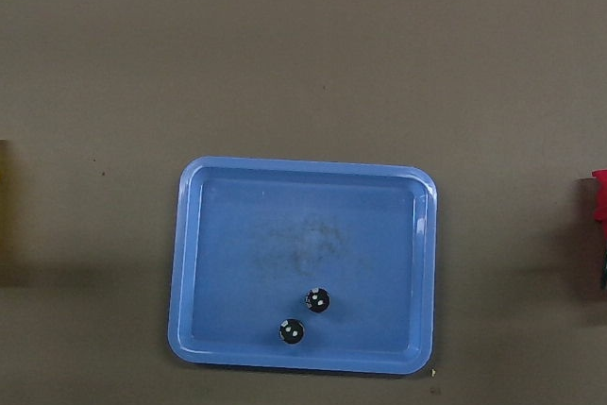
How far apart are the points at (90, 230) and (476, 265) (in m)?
0.512
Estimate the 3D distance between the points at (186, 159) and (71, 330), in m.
0.271
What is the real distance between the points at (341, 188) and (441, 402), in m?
0.307
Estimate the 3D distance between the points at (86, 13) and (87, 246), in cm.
32.2
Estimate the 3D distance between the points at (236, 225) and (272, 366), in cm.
19.0
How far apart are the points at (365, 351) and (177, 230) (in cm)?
29.1
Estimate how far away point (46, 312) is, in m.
0.842
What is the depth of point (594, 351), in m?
0.841
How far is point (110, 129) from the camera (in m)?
0.876
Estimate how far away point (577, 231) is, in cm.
85.3
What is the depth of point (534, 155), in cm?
87.4
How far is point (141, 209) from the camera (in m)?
0.864
